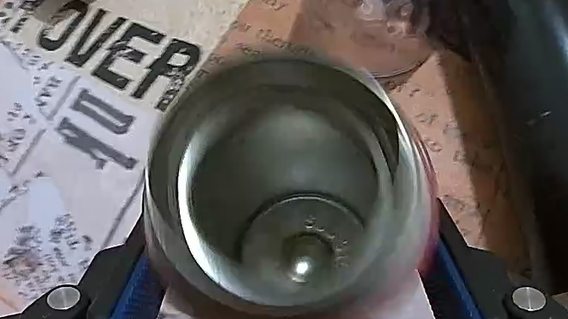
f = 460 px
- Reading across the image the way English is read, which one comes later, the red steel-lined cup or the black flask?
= the black flask
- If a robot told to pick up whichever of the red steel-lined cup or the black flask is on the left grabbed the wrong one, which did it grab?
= the black flask
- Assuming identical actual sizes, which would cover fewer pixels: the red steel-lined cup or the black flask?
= the black flask
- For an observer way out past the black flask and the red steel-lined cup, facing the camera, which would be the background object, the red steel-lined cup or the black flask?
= the red steel-lined cup
